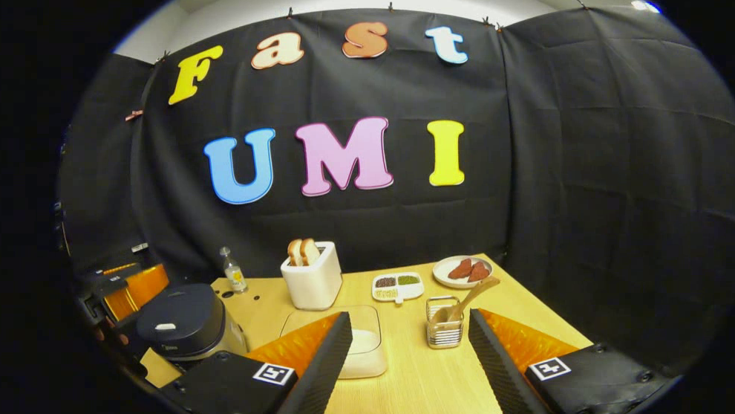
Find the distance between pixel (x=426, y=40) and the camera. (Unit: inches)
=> 34.3 inches
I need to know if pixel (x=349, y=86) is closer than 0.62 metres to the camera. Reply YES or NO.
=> NO
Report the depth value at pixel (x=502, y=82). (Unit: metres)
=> 0.996 metres
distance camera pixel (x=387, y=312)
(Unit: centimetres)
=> 58.7 centimetres
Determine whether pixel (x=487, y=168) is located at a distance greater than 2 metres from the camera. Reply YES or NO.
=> NO
